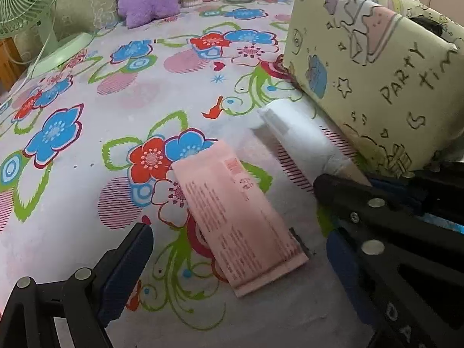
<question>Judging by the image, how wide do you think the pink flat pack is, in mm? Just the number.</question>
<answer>41</answer>
